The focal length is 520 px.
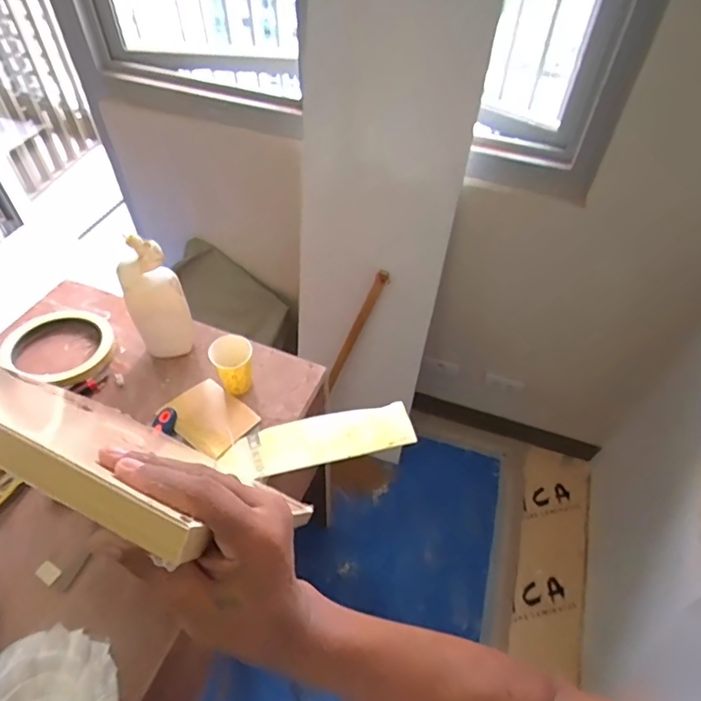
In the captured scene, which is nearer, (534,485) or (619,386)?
(619,386)

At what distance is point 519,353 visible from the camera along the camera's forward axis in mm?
1411

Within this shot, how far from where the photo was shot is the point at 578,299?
1.154 m

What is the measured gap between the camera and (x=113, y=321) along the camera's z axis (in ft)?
3.359

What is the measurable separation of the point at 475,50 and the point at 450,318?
27.22 inches

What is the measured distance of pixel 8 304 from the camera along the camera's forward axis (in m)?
1.565

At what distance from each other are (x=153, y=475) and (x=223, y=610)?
0.080 metres

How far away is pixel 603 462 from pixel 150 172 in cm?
158.2

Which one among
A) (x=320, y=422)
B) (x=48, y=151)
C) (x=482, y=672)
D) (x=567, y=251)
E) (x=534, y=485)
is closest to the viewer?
(x=482, y=672)

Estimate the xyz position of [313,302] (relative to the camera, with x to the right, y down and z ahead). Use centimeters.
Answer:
(-10.5, -13.5, 145.9)

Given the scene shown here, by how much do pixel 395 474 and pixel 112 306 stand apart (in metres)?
0.952

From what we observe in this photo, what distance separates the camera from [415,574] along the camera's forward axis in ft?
4.783

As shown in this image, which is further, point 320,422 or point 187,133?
point 187,133

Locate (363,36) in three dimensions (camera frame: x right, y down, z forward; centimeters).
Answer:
(3.0, -73.9, 122.0)

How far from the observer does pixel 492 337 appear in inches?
56.59

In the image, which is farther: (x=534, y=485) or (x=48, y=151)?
(x=48, y=151)

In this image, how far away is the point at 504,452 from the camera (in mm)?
1643

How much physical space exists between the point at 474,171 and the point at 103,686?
1.087 metres

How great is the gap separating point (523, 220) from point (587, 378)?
0.487 meters

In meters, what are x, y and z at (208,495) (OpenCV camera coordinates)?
(-0.073, 0.075, 0.267)

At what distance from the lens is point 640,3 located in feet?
2.655

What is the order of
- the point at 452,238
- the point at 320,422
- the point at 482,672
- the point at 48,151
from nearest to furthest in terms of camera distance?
the point at 482,672 < the point at 320,422 < the point at 452,238 < the point at 48,151

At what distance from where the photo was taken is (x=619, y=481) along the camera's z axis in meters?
1.527
